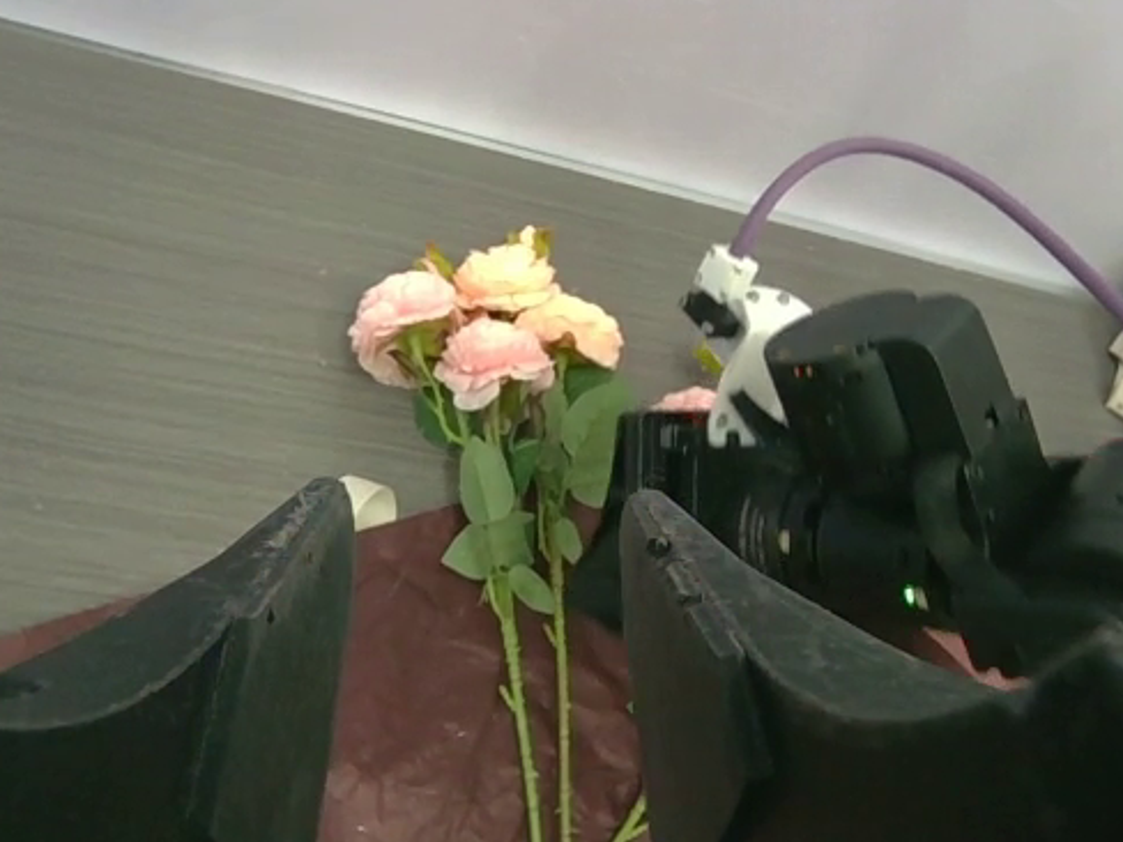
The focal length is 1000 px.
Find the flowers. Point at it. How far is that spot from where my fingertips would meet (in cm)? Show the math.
Where the fingertips would meet: pixel (482, 508), depth: about 14.9 cm
Flowers: pixel (491, 325), depth: about 60.6 cm
Forward = object depth - fingertip depth = 60.6 - 14.9 = 45.7 cm
Right of the fingertips: about -0.2 cm
Down from the fingertips: about -5.6 cm
Distance = sqrt(forward^2 + right^2 + down^2) = sqrt(45.7^2 + (-0.2)^2 + (-5.6)^2) = 46.0 cm
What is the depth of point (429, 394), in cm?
61.7
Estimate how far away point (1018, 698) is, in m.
0.041
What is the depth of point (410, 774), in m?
0.508
